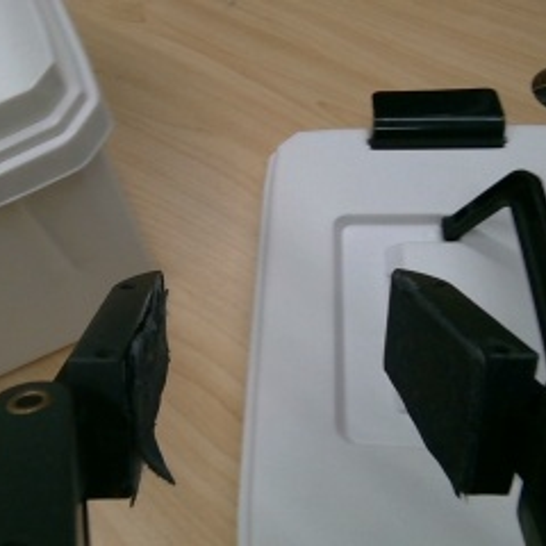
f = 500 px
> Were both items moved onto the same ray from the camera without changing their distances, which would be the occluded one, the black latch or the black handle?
The black latch.
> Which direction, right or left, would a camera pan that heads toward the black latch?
Right.
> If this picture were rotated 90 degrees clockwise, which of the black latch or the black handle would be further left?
The black handle.
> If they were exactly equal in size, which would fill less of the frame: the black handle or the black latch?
The black latch.
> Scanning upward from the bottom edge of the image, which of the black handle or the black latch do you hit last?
The black latch.
